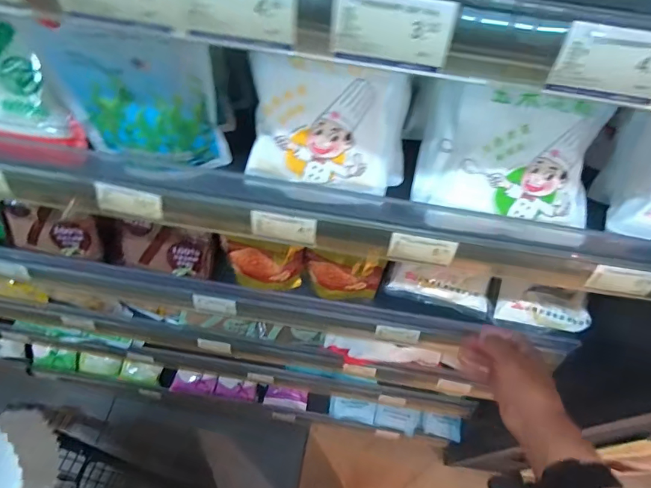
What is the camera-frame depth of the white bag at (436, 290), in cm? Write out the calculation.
Edge pixels: (389, 273), (488, 299)
Real span parallel to the image plane ≈ 15.7 cm
Span in the image = √((488 − 389)² + (299 − 273)²) = 102 px
Focal length ≈ 420 px
Distance = focal length × real span / span in the image = 420 × 15.7 / 102 = 64.6 cm
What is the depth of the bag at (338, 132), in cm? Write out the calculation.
Edge pixels: (254, 113), (401, 135)
Real span parallel to the image plane ≈ 13.6 cm
Span in the image = √((401 − 254)² + (135 − 113)²) = 149 px
Distance = focal length × real span / span in the image = 420 × 13.6 / 149 = 38.3 cm
